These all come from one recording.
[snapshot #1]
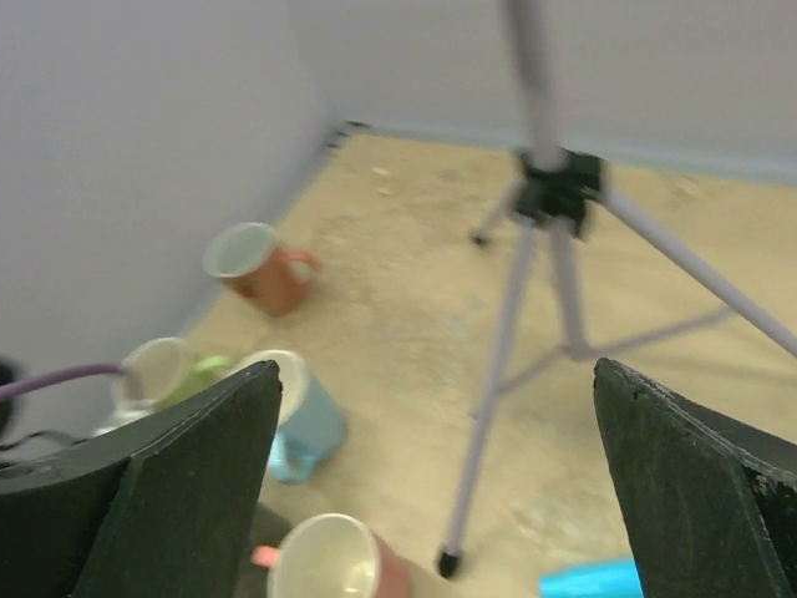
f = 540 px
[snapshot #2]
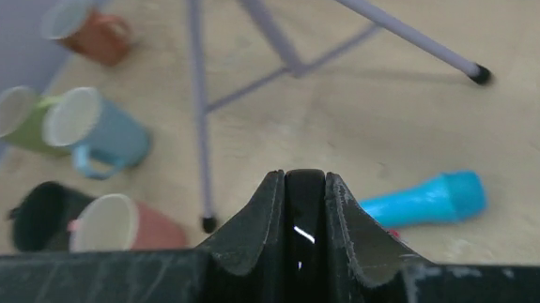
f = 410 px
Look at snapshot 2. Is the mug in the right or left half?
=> Left.
